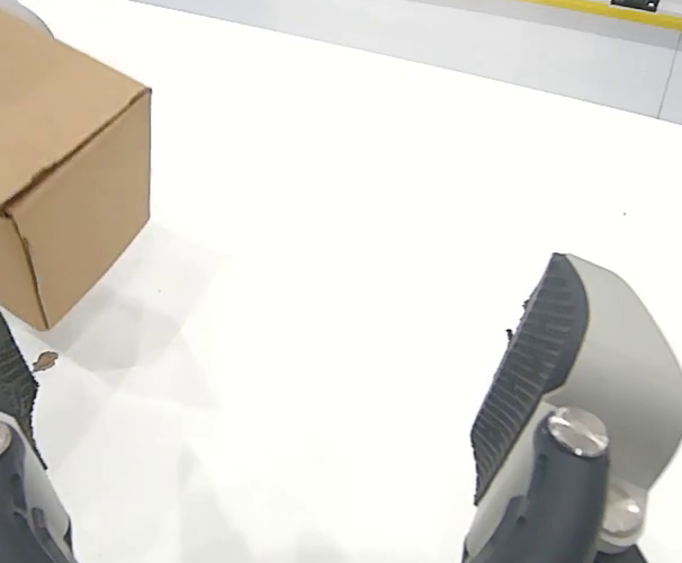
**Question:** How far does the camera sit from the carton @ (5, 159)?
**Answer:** about 17.2 centimetres

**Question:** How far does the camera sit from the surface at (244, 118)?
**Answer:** about 40.2 centimetres

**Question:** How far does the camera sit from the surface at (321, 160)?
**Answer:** about 36.9 centimetres

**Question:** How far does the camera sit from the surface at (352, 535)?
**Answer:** about 22.4 centimetres

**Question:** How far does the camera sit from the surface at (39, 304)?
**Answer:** about 21.0 centimetres

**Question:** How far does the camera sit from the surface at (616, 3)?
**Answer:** about 177.2 centimetres

